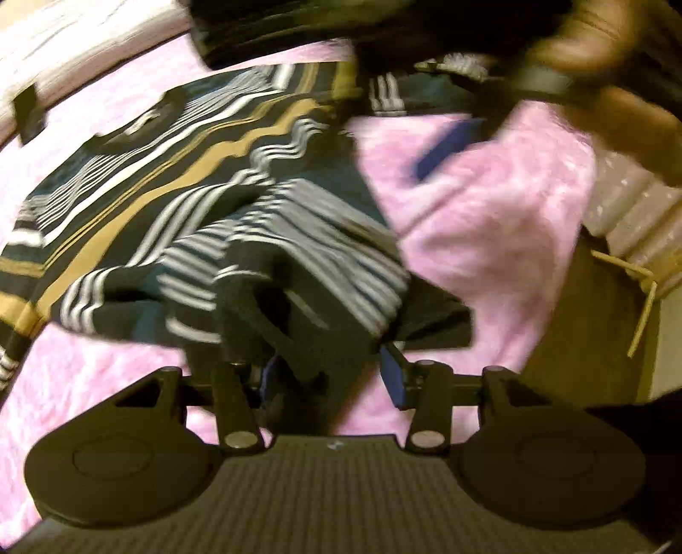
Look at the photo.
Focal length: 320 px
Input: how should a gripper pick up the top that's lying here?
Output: Pinch a raised fold of the fabric and lift slowly so it doesn't slip or snag.
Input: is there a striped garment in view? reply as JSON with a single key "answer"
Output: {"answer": "yes"}
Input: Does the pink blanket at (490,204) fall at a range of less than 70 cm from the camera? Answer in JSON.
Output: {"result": true}
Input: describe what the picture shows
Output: A dark striped long-sleeved top lies partly bunched up on a fluffy pink surface, with a black gripper at the bottom and another dark device and a hand blurred at the upper right.
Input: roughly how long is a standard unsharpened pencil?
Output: A standard unsharpened pencil is about 19 cm long.
